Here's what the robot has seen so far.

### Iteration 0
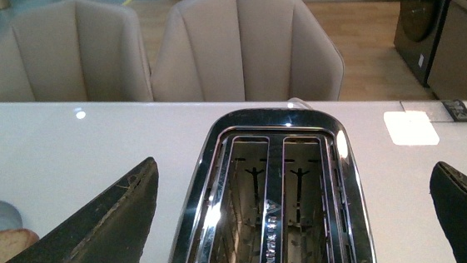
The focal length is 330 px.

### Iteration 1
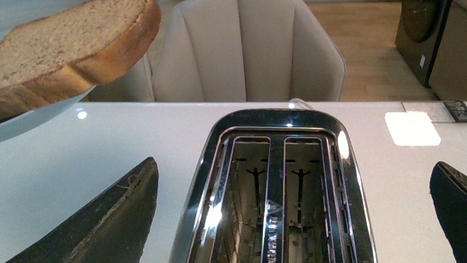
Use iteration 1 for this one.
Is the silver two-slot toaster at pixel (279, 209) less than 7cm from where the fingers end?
No
